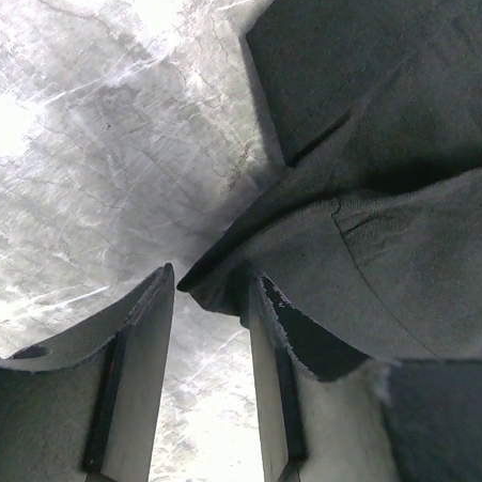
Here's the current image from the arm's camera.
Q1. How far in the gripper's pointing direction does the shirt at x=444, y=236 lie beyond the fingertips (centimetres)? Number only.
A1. 3.7

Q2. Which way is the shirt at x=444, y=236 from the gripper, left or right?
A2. right

